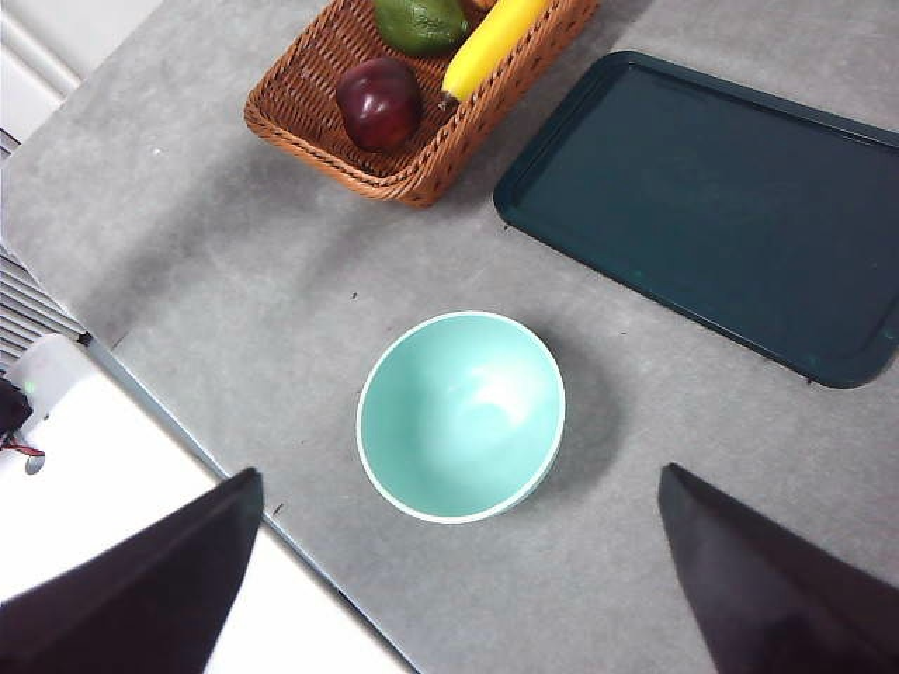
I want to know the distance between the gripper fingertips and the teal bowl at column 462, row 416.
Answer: 10.9 inches
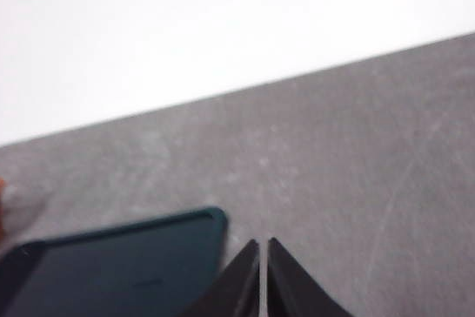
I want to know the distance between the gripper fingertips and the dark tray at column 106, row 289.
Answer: 11.7 inches
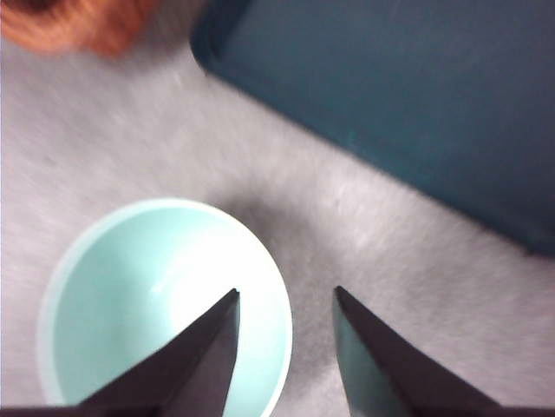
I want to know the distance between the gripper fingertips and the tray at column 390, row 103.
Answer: 6.0 inches
